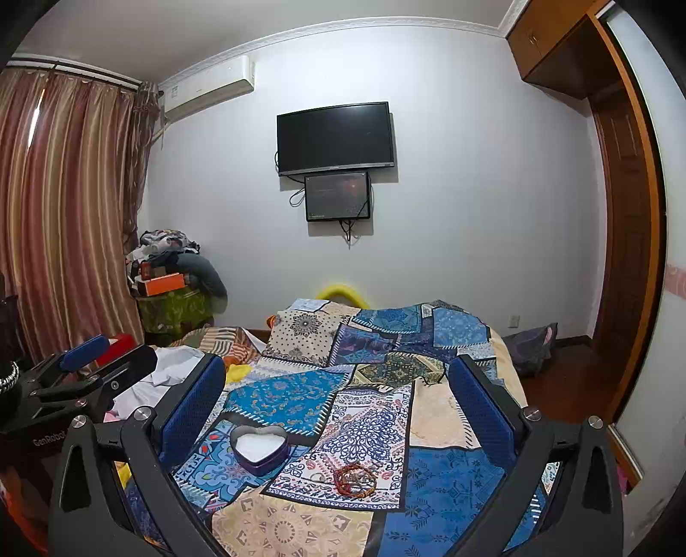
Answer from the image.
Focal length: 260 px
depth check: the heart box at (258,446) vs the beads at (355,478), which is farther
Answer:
The heart box.
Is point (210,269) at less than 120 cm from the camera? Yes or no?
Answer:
No.
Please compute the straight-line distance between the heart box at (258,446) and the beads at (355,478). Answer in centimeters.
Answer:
Approx. 17.8 cm.
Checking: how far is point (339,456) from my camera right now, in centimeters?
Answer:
Approx. 32.8 cm.
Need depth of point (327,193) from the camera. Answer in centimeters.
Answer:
Approx. 155.3 cm.
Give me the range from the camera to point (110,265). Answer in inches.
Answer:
Approx. 56.0 in.
